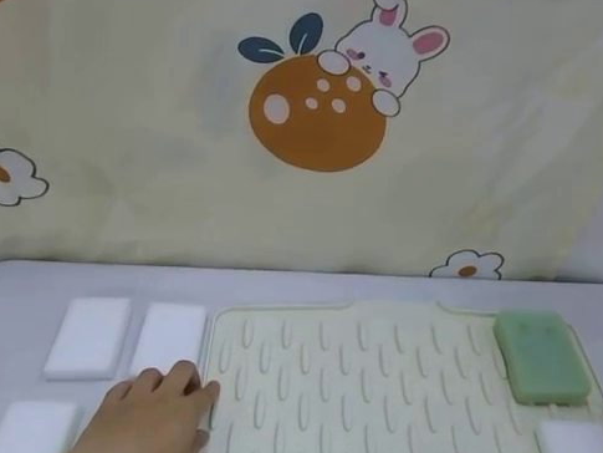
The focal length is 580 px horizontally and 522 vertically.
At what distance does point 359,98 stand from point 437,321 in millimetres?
285

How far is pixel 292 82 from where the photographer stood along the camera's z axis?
54.5 centimetres

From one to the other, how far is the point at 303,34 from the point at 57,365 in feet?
1.35

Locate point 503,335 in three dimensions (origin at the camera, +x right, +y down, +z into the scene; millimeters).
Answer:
(215, 128, 598)

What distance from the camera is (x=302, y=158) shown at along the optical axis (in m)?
0.59

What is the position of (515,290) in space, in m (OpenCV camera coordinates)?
(0.267, 0.088, 0.702)

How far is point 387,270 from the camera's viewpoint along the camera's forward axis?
27.15 inches

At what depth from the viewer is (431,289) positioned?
2.231 feet

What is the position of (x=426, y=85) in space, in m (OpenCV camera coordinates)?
(0.112, -0.139, 0.509)

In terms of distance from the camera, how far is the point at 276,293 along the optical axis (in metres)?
0.67

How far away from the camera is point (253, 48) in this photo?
527 mm

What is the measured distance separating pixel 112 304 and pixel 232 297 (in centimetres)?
12.6

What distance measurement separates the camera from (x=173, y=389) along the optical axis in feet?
1.60

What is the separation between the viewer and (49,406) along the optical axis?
1.739ft

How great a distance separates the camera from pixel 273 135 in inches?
22.91

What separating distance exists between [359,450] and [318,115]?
345 mm

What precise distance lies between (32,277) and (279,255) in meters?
0.27
